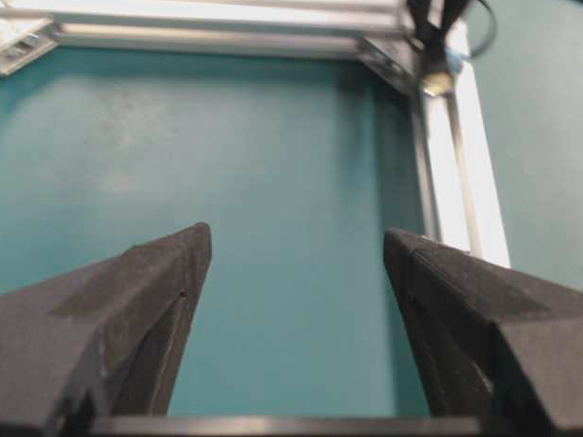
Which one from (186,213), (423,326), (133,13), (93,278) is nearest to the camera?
(93,278)

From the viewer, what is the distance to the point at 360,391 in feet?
0.890

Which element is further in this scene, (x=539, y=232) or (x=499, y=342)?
(x=539, y=232)

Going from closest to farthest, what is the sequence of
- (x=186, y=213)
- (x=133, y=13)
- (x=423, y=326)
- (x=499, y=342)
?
1. (x=499, y=342)
2. (x=423, y=326)
3. (x=186, y=213)
4. (x=133, y=13)

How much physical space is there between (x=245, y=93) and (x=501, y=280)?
0.860ft

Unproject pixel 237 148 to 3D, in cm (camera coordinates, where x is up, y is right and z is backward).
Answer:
(3.9, -3.0, -33.2)

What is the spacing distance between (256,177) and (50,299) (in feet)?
0.729

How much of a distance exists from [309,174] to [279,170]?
0.017 m

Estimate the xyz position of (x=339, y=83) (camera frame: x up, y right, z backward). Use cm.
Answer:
(8.2, 2.9, -36.3)

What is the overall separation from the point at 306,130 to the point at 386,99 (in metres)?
0.056

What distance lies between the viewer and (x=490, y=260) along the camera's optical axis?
277mm

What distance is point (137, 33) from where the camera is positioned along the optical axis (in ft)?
1.140

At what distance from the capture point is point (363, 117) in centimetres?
35.2

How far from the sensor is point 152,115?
337 mm

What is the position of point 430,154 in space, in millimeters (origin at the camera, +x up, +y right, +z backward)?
(33, 72, -309)

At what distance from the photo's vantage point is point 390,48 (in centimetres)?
34.6

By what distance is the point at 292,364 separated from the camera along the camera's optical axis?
0.275m

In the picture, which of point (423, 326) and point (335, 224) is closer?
point (423, 326)

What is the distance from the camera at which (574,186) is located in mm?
339

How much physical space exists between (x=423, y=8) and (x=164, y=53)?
155 millimetres

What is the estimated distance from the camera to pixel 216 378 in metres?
0.268

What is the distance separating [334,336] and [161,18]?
20.1 cm

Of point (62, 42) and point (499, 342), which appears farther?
point (62, 42)
